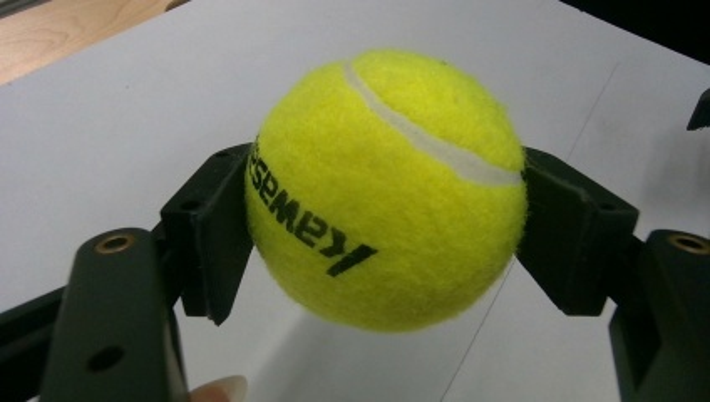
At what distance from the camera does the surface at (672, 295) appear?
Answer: Maybe 2.3 inches.
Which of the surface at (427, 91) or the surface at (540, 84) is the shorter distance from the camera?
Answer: The surface at (427, 91) is nearer.
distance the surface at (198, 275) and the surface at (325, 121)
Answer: It comes to 1.7 inches.
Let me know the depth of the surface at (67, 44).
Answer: 10.8 inches.
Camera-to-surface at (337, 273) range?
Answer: The camera is 3.0 inches from the surface at (337, 273).
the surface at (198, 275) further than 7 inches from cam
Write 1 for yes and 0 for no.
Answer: 0
